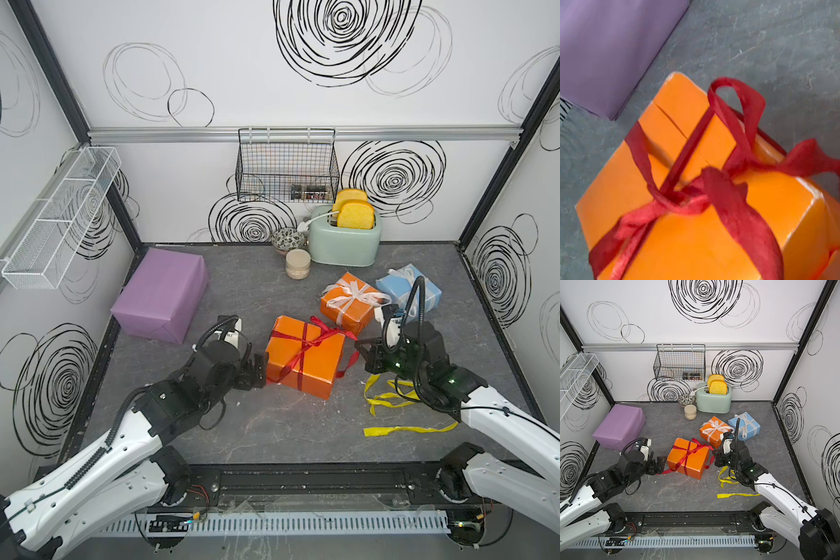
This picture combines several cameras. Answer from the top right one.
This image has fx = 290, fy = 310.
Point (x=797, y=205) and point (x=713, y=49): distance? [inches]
14 inches.
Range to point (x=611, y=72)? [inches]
20 inches.
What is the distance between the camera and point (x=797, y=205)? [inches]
5 inches.
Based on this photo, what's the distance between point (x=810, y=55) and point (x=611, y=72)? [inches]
13 inches.
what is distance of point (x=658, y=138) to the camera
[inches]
10 inches.
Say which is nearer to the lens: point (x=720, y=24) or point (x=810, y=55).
Point (x=810, y=55).
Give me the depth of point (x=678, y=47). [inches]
20 inches.
